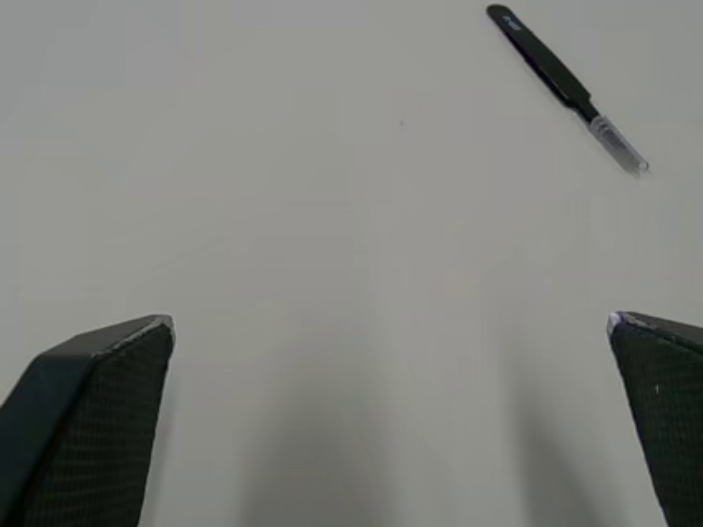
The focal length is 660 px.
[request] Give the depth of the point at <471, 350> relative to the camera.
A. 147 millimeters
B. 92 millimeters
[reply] A
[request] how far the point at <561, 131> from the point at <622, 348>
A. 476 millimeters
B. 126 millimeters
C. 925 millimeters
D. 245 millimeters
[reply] B
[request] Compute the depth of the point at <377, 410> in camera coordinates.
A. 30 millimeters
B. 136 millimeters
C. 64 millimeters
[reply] B
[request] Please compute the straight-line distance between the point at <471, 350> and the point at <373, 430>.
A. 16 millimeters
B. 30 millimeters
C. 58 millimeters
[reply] B
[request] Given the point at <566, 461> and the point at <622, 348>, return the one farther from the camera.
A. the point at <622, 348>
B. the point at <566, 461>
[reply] B
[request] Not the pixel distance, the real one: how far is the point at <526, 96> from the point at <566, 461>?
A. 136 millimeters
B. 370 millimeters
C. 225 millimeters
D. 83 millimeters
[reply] A
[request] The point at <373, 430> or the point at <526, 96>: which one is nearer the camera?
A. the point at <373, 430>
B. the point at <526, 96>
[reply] A
